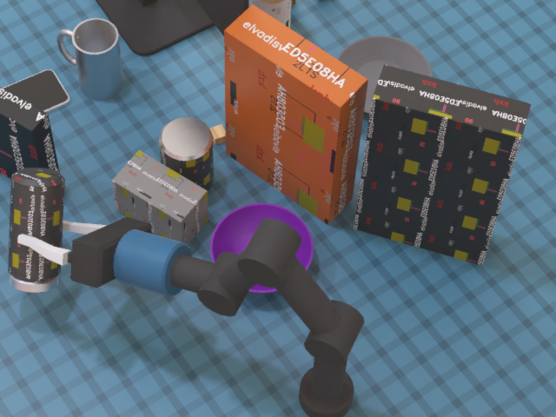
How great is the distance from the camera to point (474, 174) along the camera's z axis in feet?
5.782

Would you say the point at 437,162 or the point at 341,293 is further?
the point at 341,293

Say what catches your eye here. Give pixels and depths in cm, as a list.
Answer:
- block (218, 134): 202.7 cm
- jar (36, 222): 176.9 cm

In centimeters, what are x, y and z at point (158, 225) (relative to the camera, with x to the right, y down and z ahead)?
(-16.6, 2.4, 192.4)

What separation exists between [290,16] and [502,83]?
338mm

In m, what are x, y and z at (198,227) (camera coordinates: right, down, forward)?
(-0.112, 0.026, 1.946)

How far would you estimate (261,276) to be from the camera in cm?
156.4

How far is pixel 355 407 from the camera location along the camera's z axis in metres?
1.822

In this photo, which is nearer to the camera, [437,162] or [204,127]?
[437,162]

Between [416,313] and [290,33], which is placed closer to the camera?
[290,33]

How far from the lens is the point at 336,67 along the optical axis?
1756 mm

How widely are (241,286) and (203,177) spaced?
35.0 centimetres

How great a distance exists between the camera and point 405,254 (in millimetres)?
1946

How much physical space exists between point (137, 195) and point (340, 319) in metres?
0.397

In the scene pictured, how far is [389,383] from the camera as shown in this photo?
1.841 m

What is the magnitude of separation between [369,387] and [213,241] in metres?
0.292

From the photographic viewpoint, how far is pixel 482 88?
2.102m

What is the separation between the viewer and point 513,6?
2.187 meters
